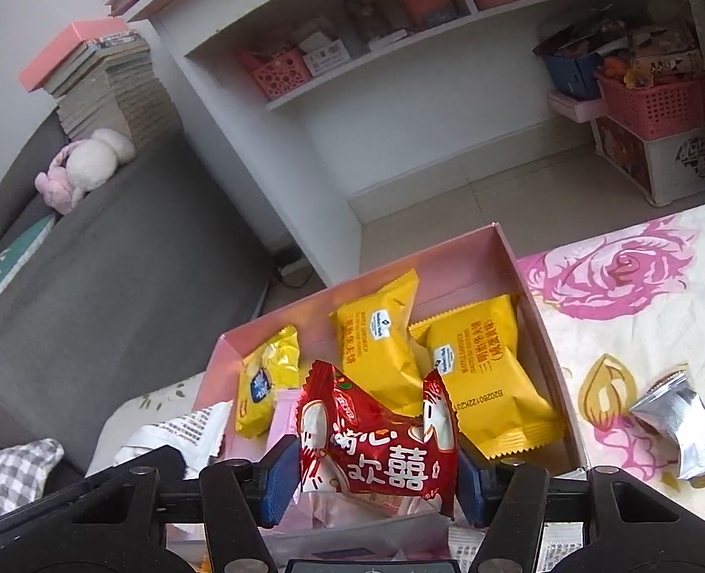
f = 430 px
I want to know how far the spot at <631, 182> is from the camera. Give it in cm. 82.5 cm.
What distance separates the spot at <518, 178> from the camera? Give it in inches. 41.1 in.
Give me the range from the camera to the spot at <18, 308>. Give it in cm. 47.9 cm.
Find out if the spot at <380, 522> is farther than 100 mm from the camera Yes.
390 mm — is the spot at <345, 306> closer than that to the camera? Yes.
